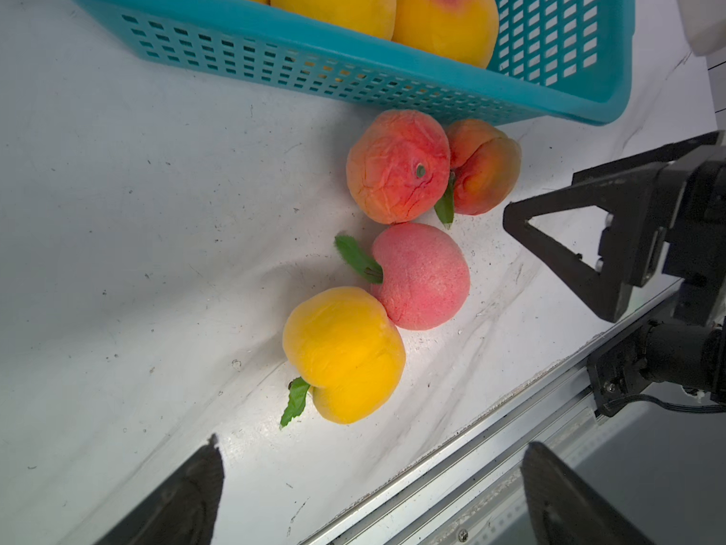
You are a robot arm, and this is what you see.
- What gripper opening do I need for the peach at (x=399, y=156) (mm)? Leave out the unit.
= 61
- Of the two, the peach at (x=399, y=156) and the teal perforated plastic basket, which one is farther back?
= teal perforated plastic basket
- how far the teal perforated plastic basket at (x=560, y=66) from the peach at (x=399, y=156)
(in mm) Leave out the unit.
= 158
